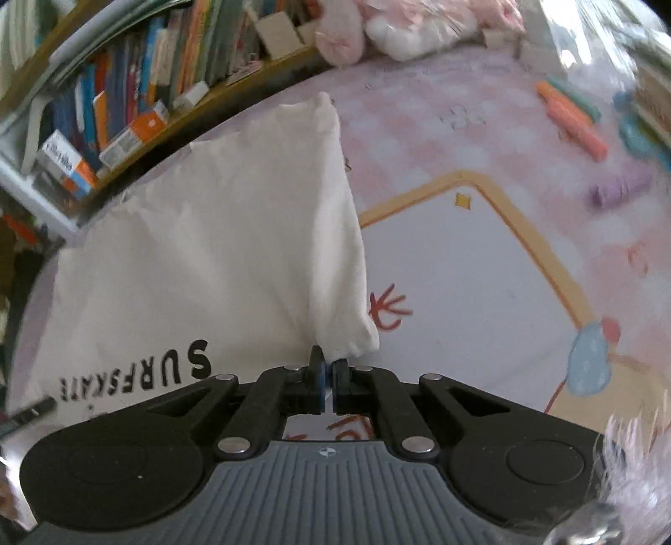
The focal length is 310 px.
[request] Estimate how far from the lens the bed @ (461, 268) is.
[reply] Somewhere near 20.3 cm.
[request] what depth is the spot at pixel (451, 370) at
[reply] It's about 16.8 cm away.
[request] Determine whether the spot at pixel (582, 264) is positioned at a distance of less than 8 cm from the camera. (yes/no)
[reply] No.
